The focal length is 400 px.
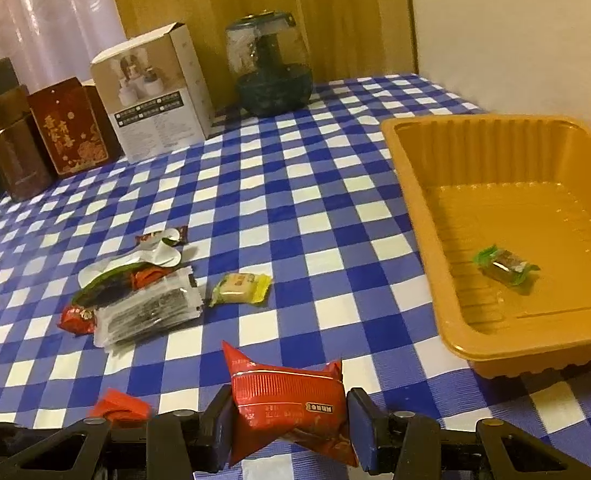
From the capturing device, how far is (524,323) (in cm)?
23.1

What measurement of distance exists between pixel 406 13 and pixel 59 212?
68.3 centimetres

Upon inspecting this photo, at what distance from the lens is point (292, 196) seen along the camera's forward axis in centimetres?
41.1

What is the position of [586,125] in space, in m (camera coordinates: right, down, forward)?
(0.287, -0.126, 0.317)

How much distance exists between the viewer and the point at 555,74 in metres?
0.359

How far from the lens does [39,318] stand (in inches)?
13.14

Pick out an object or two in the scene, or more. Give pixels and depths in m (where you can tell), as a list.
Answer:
- tray (456, 336): 0.159 m
- dark glass jar (272, 66)
- red box (72, 125): 0.582 m
- crumpled red packet (288, 401): 0.122 m
- white carton (158, 87): 0.543 m

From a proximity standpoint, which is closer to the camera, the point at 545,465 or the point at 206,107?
the point at 545,465

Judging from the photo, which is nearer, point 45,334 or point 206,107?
point 45,334

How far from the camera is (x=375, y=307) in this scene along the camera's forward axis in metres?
0.269

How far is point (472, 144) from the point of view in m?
0.356

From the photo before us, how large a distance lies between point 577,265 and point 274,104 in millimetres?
488

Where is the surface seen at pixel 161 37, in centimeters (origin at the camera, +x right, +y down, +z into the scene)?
(-18.4, -29.2, 49.9)

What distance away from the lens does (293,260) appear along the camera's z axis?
32.8 centimetres

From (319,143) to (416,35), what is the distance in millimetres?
385

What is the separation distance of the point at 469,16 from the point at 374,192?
35.4 centimetres

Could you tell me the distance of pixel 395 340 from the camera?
0.242 m

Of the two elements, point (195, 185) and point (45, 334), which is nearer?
point (45, 334)
